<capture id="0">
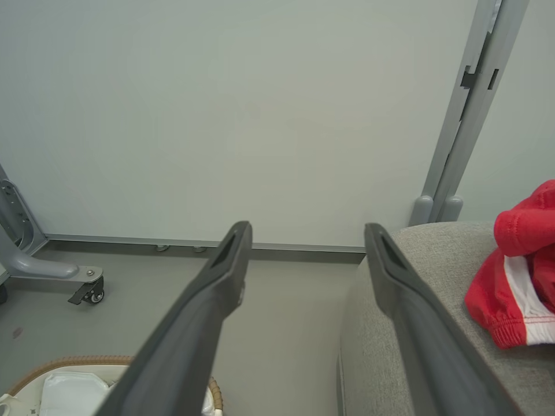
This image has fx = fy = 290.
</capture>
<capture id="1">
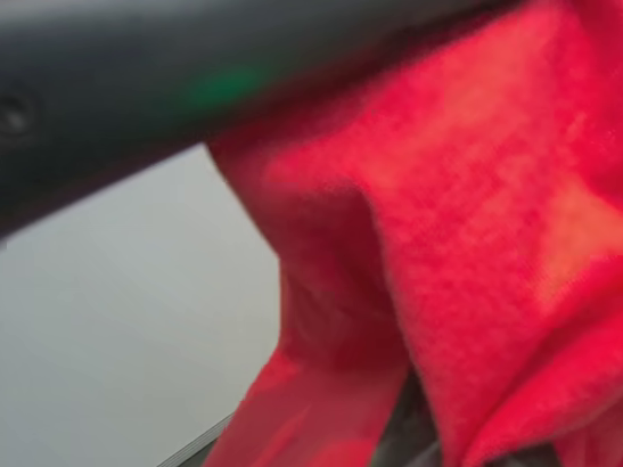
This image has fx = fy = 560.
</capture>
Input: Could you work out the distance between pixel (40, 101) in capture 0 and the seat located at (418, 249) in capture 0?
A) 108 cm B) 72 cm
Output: B
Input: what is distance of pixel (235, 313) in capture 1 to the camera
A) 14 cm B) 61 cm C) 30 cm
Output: B
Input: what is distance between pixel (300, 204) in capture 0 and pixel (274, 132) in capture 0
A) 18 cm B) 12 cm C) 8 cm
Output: A
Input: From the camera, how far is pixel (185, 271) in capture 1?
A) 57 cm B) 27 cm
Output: A
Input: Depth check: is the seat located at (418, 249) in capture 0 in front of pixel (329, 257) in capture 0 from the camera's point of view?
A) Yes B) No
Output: A
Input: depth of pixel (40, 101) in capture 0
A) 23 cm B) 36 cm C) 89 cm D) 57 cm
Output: D
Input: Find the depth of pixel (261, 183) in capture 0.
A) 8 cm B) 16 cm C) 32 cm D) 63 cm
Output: D
